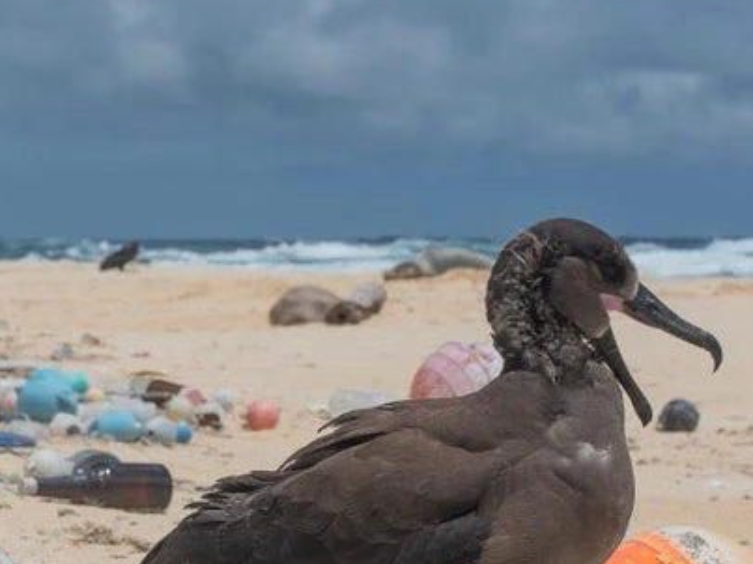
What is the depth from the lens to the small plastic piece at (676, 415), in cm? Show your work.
Edge pixels: (658, 417), (700, 416)
Physical span across the line of sight ≈ 29.6 cm
Span in pixels = sqrt((700 - 658)^2 + (417 - 416)^2) = 42 px
Focal length ≈ 1700 px
Depth = focal length * physical span / span in pixels = 1700 * 29.6 / 42 = 1198.1 cm
